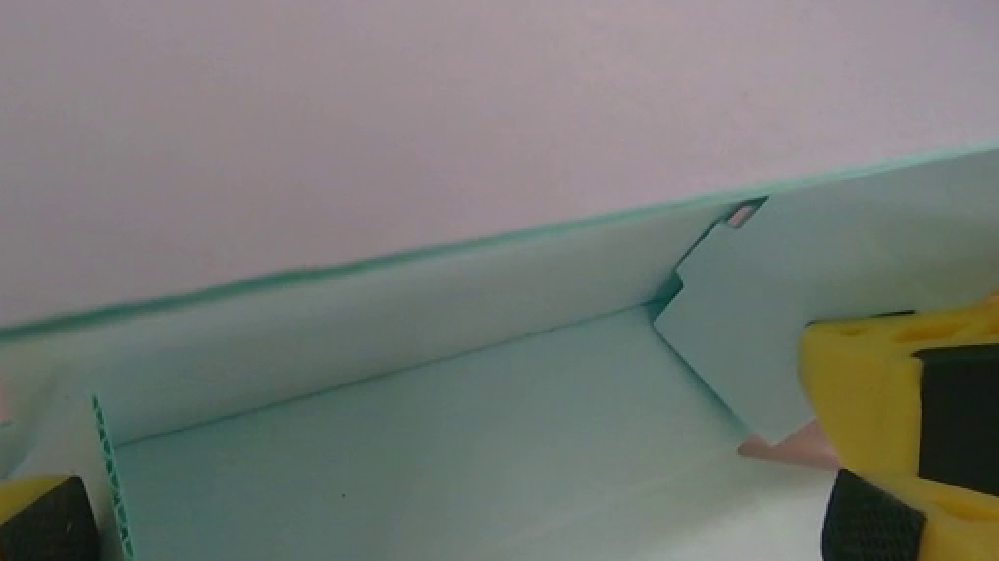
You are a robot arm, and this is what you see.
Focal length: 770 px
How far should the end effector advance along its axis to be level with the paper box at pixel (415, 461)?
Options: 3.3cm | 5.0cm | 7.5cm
5.0cm
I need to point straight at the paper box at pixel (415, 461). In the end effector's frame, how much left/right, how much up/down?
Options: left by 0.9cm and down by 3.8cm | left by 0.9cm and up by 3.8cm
left by 0.9cm and down by 3.8cm
